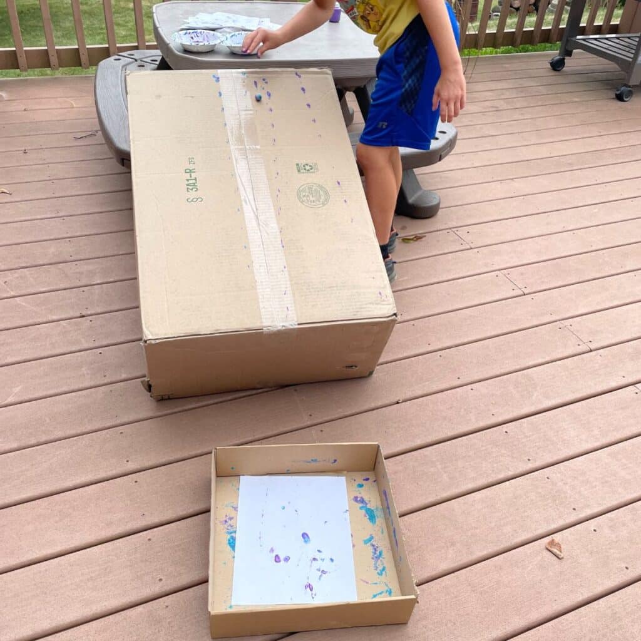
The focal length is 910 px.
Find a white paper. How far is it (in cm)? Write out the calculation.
Position in the image: (293, 542)
Opposite edges: (292, 603), (295, 476)
Size in pixels = √((295 - 292)² + (603 - 476)²) = 127 px
Actual size ≈ 26.0 cm
Distance from the camera = focal length · actual size / size in pixels = 910 · 26.0 / 127 = 186.3 cm
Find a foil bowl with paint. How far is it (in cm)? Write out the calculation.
Position in the image: (198, 40)
Opposite edges: (174, 38), (222, 41)
Size in pixels = √((222 - 174)² + (41 - 38)²) = 48 px
Actual size ≈ 13.4 cm
Distance from the camera = focal length · actual size / size in pixels = 910 · 13.4 / 48 = 254.0 cm
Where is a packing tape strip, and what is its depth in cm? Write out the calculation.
Position in the image: (257, 205)
Opposite edges: (230, 71), (282, 328)
Size in pixels = √((282 - 230)² + (328 - 71)²) = 262 px
Actual size ≈ 59.9 cm
Distance from the camera = focal length · actual size / size in pixels = 910 · 59.9 / 262 = 208.0 cm
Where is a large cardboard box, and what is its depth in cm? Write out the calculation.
Position in the image: (250, 234)
Opposite edges: (214, 72), (283, 382)
Size in pixels = √((283 - 214)² + (382 - 72)²) = 318 px
Actual size ≈ 72.2 cm
Distance from the camera = focal length · actual size / size in pixels = 910 · 72.2 / 318 = 206.6 cm
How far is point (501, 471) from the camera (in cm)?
205.6
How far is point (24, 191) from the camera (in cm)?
277.8
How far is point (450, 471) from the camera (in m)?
2.044
